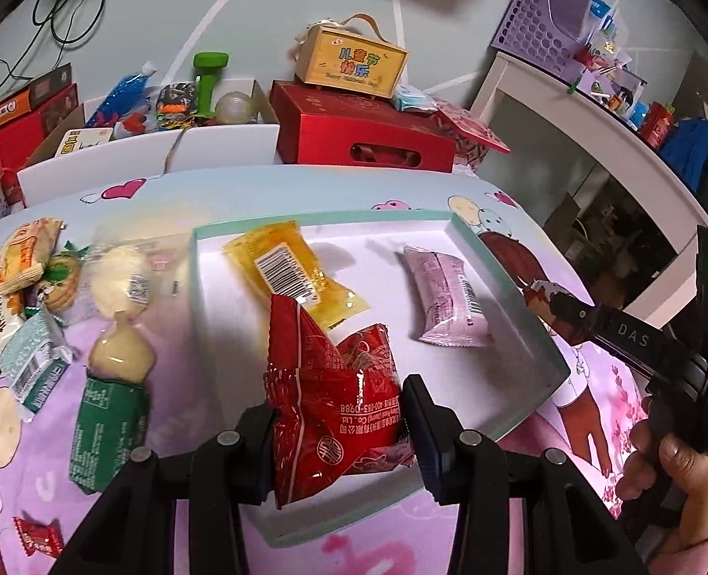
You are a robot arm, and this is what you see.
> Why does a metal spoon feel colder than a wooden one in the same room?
Metal conducts heat away from your skin faster than wood does.
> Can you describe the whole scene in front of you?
A black gripper is holding a shiny red packet over a shallow white tray with a pale green rim, which also holds a yellow packet and a pink one. More wrapped items lie to the left on a table with a pastel cartoon cover, and boxes stand along the back. At the right, a hand is holding a black device marked DAS.
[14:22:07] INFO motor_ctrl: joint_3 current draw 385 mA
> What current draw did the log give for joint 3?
385 mA
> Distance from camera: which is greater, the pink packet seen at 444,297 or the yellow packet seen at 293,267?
pink packet
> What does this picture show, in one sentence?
It shows a black gripper holding a red packet above a tray on a table covered in a colourful cartoon print.
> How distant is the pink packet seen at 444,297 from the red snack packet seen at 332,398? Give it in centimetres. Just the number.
16.6
